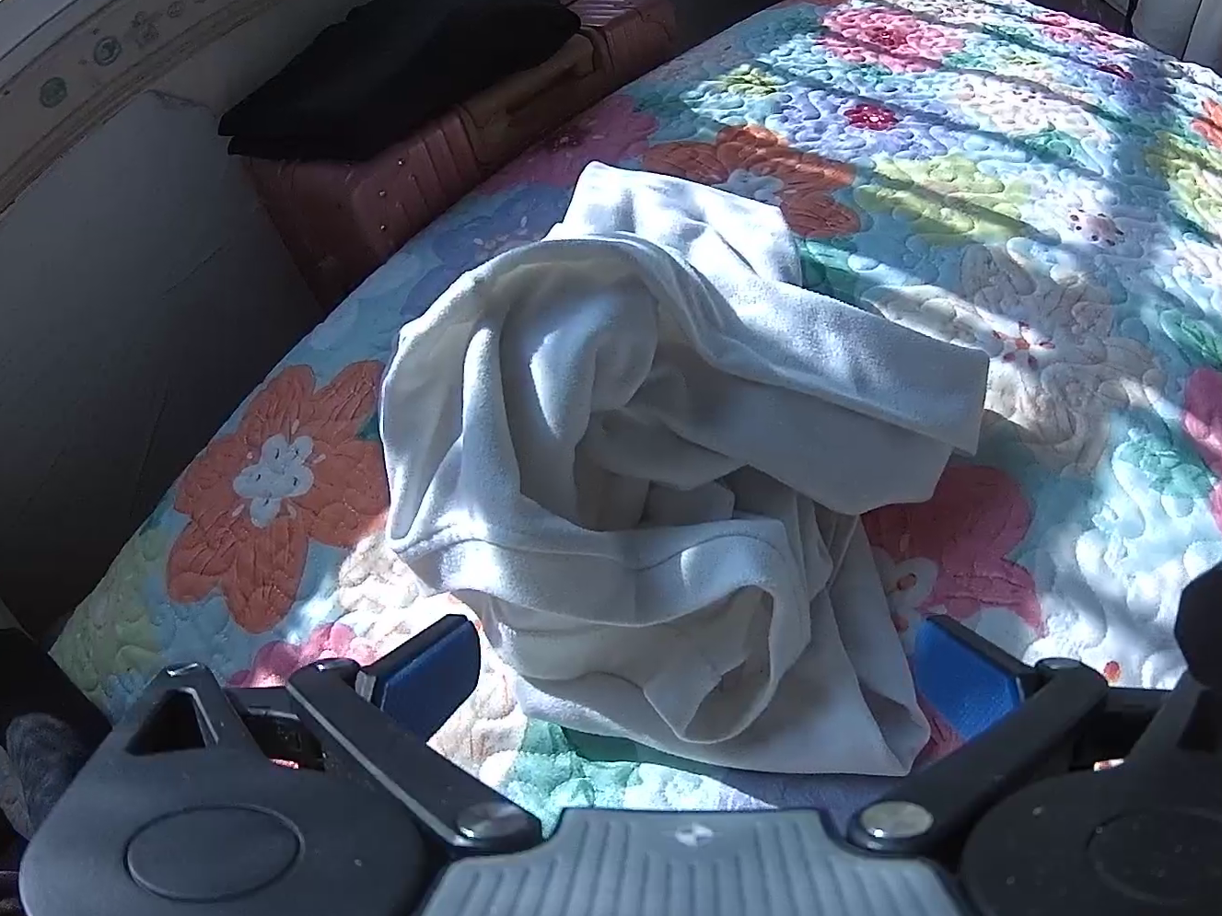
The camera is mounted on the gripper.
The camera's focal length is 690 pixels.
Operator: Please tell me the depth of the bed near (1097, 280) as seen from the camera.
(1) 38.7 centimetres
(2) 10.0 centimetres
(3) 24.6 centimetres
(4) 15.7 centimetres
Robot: 1
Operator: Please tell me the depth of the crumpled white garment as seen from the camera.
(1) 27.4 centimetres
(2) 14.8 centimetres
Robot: 1
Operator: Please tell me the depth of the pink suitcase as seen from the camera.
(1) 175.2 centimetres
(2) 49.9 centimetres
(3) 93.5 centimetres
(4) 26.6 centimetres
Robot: 2
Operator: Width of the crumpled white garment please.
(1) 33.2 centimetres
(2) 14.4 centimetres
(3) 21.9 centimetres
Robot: 3
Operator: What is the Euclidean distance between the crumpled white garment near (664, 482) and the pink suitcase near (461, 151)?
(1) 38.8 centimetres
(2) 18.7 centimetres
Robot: 1
